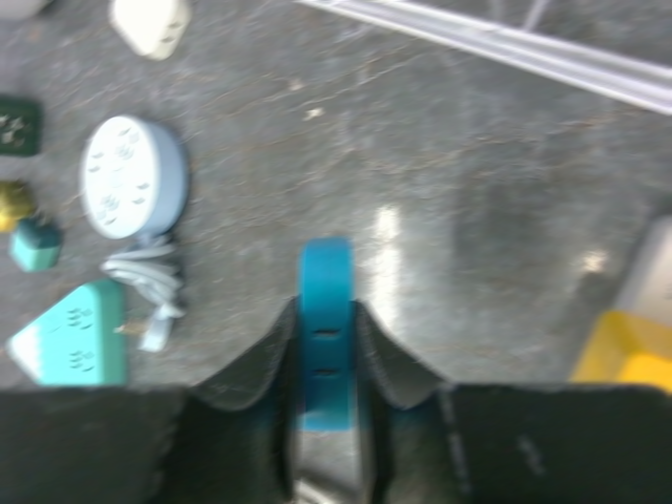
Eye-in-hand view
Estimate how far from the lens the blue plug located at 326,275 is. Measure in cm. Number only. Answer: 12.7
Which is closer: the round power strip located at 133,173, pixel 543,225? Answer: pixel 543,225
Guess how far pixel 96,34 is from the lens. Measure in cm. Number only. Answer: 37.5
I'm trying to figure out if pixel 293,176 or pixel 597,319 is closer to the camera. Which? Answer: pixel 597,319
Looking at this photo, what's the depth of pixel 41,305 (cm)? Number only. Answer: 47.0
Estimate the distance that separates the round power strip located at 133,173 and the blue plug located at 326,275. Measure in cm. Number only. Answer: 26.2
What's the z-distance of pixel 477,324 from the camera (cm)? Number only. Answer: 24.7
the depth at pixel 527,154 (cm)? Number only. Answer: 22.4
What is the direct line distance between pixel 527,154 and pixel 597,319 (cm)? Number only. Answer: 9.6
